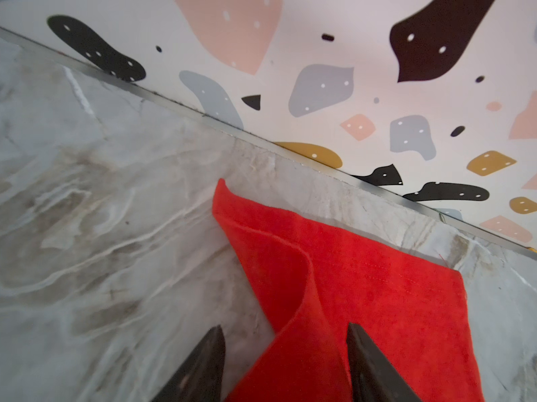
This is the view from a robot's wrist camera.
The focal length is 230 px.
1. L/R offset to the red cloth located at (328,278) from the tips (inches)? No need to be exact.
I'd say 1 inch to the right.
